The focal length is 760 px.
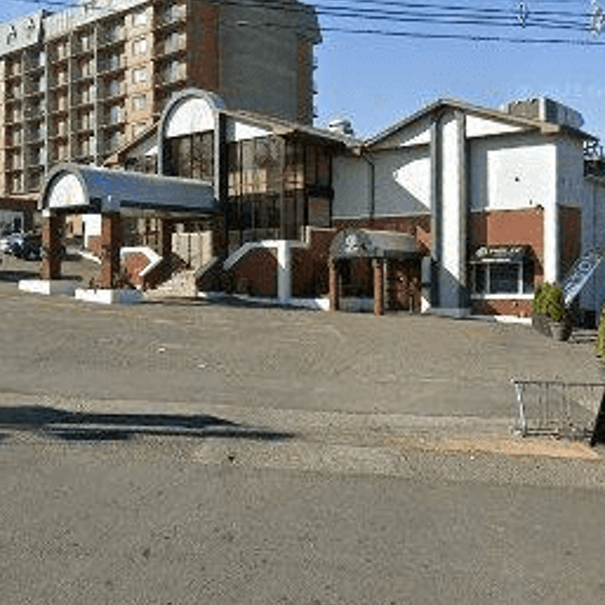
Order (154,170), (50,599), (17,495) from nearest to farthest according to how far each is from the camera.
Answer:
(50,599)
(17,495)
(154,170)

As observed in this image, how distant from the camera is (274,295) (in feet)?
121

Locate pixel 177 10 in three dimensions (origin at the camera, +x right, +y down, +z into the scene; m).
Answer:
(-11.56, -26.61, 67.20)

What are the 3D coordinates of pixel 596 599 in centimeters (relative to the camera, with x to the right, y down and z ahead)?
(209, 214, 585)

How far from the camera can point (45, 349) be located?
19.3 m

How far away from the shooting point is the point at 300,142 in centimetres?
3784

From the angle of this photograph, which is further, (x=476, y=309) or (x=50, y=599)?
(x=476, y=309)

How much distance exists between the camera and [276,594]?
5.47m

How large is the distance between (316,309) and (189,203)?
8.84m

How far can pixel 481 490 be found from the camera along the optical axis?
8.52 meters

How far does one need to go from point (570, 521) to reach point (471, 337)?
19.3 meters

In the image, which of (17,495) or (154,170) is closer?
(17,495)

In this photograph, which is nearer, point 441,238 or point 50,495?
point 50,495

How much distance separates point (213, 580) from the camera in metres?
5.63

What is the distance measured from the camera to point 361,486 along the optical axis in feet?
27.5

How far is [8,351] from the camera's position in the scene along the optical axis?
18.6 m

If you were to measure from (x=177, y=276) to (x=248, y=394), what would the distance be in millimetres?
24686

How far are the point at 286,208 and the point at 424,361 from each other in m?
18.6

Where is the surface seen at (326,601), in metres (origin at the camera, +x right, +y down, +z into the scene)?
(0.13, 2.07, 5.42)

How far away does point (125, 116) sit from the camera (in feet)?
243

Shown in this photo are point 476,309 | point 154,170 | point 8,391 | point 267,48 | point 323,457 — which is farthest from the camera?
point 267,48

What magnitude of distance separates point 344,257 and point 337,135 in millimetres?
7943

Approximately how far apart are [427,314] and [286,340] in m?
13.2
